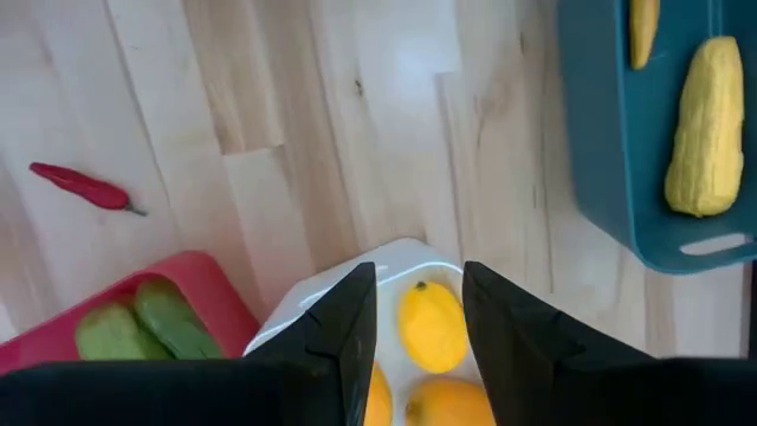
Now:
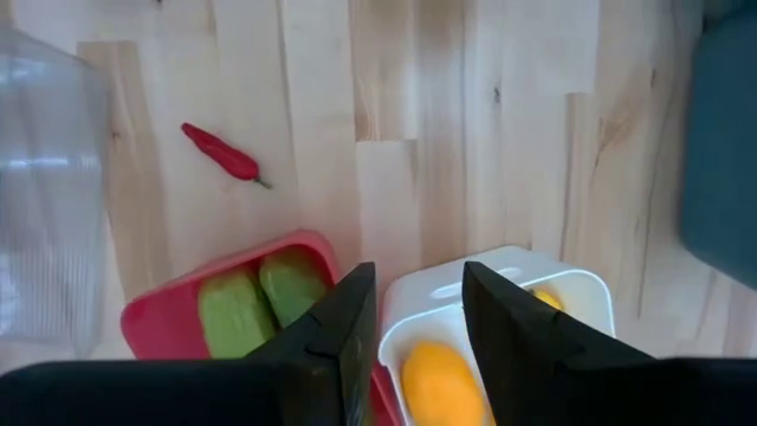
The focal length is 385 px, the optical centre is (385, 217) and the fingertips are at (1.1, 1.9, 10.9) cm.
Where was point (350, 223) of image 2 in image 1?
[235, 238]
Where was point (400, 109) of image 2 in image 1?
[261, 116]
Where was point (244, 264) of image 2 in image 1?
[120, 295]
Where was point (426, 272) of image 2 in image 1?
[320, 277]
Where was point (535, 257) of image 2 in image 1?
[415, 249]
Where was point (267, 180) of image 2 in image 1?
[140, 207]
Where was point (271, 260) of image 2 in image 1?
[145, 288]
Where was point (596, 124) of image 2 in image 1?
[471, 103]
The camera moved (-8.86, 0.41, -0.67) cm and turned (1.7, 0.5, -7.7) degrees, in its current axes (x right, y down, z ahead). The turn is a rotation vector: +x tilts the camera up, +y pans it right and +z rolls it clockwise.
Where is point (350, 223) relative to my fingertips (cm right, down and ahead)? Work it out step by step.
Match in image 1: (235, 238)
Lens distortion: small
Corrected for the turn = (235, 238) rotated by (-1.7, -0.5, 7.7) degrees = (229, 229)
Parallax in x = 229 − 350 = -121 px
Pixels from centre = 229 − 385 = -156 px
Depth = (focal length × move right − pixels from centre × move ahead) ÷ parallax = (385 × (-8.86) − (-156) × (-0.67)) ÷ (-121) = (-3411.1 − 104.52) ÷ (-121) = -3515.62 ÷ (-121) = 29.1 cm
Right of the camera = (x − centre x) × depth ÷ focal length = (350 − 385) × 29.1 ÷ 385 = -2.6 cm
Down from the camera = (y − centre y) × depth ÷ focal length = (223 − 217) × 29.1 ÷ 385 = 0.5 cm
Offset = (right, down, depth) − fingertips = (-2.6, 0.5, 29.1) − (1.1, 1.9, 10.9) = (-3.7, -1.4, 18.2) cm
Between the fingers? no
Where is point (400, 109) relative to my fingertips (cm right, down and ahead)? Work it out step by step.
Match in image 1: (261, 116)
Lens distortion: small
Corrected for the turn = (261, 116) rotated by (-1.7, -0.5, 7.7) degrees = (272, 112)
Parallax in x = 272 − 400 = -128 px
Pixels from centre = 272 − 385 = -113 px
Depth = (focal length × move right − pixels from centre × move ahead) ÷ parallax = (385 × (-8.86) − (-113) × (-0.67)) ÷ (-128) = (-3411.1 − 75.71) ÷ (-128) = -3486.81 ÷ (-128) = 27.2 cm
Right of the camera = (x − centre x) × depth ÷ focal length = (400 − 385) × 27.2 ÷ 385 = 1.1 cm
Down from the camera = (y − centre y) × depth ÷ focal length = (109 − 217) × 27.2 ÷ 385 = -7.6 cm
Offset = (right, down, depth) − fingertips = (1.1, -7.6, 27.2) − (1.1, 1.9, 10.9) = (0.0, -9.5, 16.3) cm
Between the fingers? no
